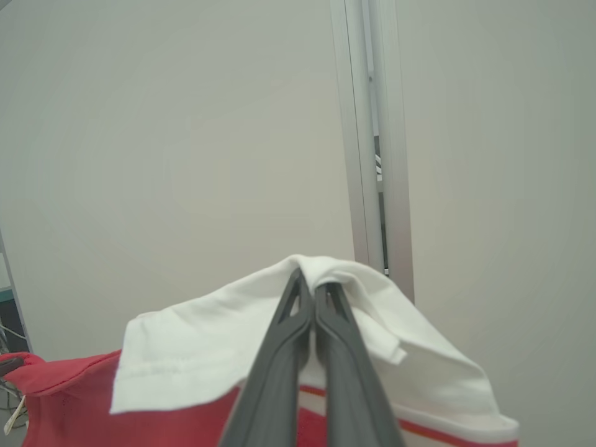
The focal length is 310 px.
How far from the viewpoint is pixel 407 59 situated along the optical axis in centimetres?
35.9

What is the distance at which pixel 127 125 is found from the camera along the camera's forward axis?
58.9 cm

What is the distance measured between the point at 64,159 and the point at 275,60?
0.50 meters

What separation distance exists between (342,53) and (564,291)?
1.194 feet

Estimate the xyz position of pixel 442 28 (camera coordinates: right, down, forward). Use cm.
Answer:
(15.7, -21.2, 33.8)

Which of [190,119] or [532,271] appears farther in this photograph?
[190,119]

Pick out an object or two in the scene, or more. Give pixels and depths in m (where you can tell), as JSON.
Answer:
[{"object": "garment", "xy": [210, 347]}, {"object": "vertical metal post", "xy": [366, 122], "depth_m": 0.380}]

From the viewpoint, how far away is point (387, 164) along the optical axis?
37.3 cm

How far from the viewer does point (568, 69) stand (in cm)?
28.3

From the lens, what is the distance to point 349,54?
0.39 meters

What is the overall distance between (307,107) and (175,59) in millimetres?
261

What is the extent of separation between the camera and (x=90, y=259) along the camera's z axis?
2.277ft

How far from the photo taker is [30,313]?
0.82 metres

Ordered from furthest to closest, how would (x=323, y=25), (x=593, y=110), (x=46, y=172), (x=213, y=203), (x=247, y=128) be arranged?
(x=46, y=172)
(x=213, y=203)
(x=247, y=128)
(x=323, y=25)
(x=593, y=110)

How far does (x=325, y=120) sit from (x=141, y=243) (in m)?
0.43

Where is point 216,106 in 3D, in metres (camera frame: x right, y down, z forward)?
(-0.124, -0.178, 0.488)

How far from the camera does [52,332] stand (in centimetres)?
80.8

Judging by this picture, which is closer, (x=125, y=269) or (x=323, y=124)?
(x=323, y=124)
